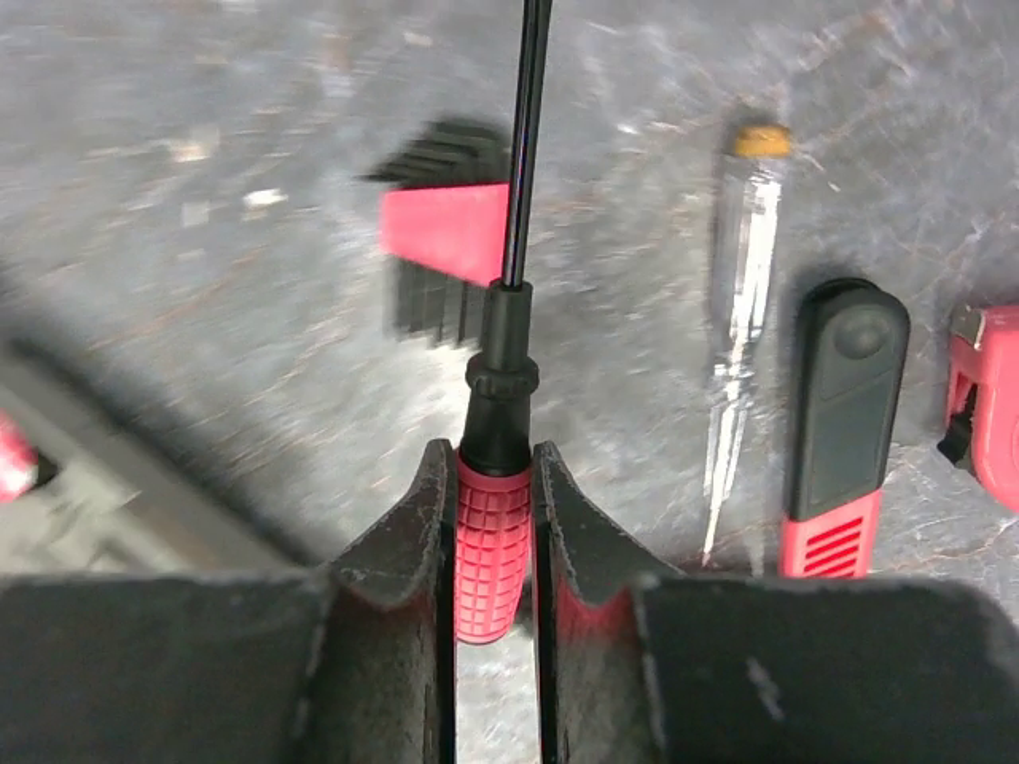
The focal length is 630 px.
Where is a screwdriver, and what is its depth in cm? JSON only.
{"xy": [755, 158], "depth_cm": 15.0}
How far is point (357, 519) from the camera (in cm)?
22.2
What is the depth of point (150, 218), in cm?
18.9
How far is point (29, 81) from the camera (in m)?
0.179
